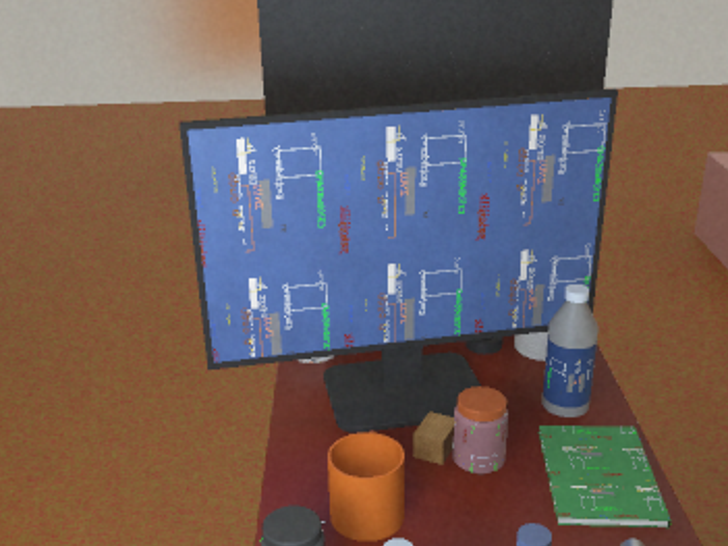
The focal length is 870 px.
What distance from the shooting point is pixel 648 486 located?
41.42 inches

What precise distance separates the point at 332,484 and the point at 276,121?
0.436m

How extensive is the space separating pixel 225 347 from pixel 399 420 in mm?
257

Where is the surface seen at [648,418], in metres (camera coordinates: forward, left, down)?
(2.247, -0.727, 0.372)

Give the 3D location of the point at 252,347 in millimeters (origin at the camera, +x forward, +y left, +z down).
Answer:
(1183, 153, 102)

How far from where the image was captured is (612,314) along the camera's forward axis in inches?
108.72

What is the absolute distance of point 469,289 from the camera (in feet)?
3.975

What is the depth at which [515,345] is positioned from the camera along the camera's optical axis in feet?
4.527

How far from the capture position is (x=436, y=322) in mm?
1224

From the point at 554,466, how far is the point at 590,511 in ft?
0.293

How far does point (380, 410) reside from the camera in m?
1.211

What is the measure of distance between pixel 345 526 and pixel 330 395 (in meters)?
0.283

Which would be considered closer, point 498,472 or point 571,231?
point 498,472

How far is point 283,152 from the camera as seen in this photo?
1079 mm

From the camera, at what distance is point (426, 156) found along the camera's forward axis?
44.03 inches
